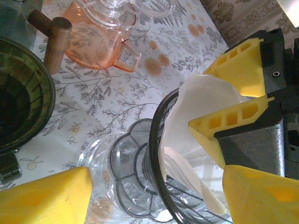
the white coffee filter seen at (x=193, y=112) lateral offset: Right: 1 inch.
